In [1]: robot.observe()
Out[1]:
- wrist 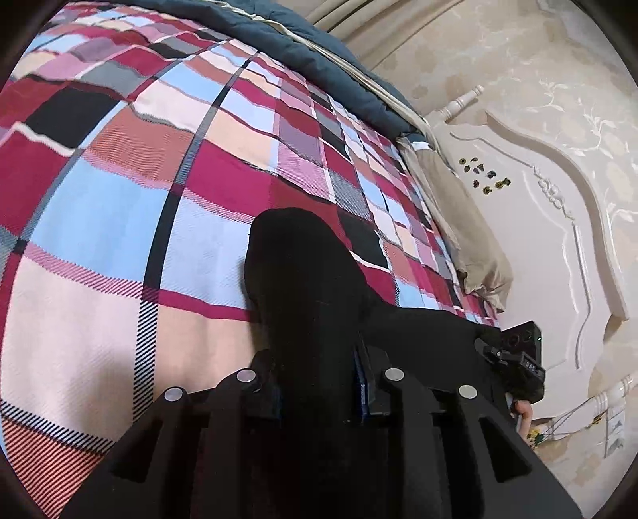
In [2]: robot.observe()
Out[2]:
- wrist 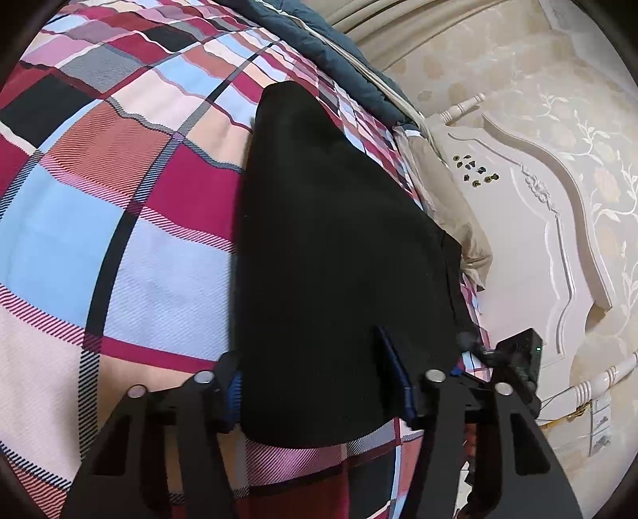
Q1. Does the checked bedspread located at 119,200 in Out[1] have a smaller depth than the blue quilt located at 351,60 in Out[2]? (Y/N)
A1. Y

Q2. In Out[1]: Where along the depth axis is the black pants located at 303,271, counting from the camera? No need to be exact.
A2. 10 centimetres

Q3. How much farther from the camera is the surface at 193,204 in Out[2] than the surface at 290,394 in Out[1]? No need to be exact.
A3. 4 centimetres

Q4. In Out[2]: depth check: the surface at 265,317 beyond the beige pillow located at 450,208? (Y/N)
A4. N

